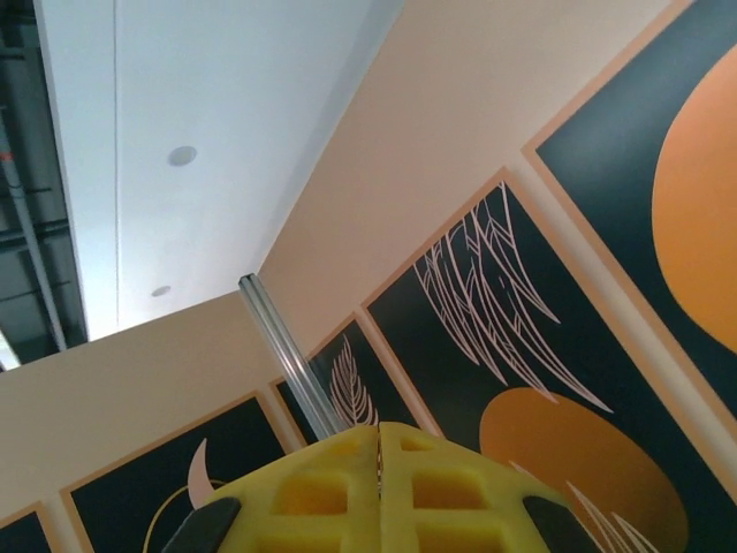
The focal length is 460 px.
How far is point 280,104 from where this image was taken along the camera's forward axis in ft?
7.063

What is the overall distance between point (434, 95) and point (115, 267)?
101.28 inches

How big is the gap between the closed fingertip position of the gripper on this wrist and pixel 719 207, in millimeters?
346

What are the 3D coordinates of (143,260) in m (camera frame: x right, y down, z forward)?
(-1.320, -0.120, 2.658)

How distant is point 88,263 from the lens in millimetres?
2401

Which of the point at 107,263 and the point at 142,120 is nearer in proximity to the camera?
the point at 142,120

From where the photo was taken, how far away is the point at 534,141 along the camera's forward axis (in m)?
0.408

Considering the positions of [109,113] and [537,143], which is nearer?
[537,143]

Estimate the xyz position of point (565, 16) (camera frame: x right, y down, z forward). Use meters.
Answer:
(0.157, -0.210, 0.358)

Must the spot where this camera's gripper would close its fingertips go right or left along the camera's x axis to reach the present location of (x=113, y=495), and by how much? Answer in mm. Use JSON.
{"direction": "left", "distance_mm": 387}

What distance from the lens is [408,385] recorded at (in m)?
0.665

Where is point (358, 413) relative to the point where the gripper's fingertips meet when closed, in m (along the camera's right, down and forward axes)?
(-0.019, 0.197, 0.708)

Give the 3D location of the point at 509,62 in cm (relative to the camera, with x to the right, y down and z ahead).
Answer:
(12.6, -19.5, 40.4)

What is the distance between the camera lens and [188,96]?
5.992 ft

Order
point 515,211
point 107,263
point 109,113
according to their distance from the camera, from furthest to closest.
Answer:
point 107,263
point 109,113
point 515,211

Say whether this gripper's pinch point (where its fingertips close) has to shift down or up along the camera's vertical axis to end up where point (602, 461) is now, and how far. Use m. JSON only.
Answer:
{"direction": "down", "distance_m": 0.148}

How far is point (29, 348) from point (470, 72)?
4401 mm

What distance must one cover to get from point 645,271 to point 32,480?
2.674ft

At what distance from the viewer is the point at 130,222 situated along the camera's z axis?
230.3 centimetres

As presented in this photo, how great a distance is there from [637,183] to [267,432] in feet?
2.323

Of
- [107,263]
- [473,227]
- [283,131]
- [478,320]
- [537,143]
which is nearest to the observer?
[537,143]

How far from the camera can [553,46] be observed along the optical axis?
1.220 ft

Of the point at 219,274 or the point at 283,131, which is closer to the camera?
the point at 283,131

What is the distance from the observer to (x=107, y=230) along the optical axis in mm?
2262

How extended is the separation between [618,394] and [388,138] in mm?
368

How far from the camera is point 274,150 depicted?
2.434 meters

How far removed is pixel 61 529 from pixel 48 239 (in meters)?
2.273
